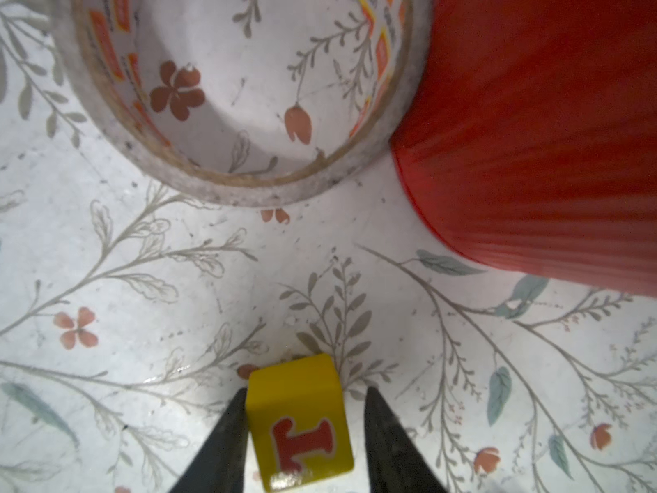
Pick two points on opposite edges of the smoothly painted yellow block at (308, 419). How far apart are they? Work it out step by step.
True size ≈ 2.8 cm
Edge pixels: (251, 433), (344, 412)
Size in pixels = √((344 - 251)² + (433 - 412)²) = 95 px
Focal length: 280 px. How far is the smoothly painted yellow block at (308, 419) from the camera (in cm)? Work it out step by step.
Depth = focal length × true size / size in pixels = 280 × 2.8 / 95 = 8.3 cm
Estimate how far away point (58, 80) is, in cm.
8.4
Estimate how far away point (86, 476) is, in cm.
9.7
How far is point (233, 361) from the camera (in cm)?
9.9
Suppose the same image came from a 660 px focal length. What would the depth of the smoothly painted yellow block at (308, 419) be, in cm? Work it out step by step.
Depth = focal length × true size / size in pixels = 660 × 2.8 / 95 = 19.5 cm
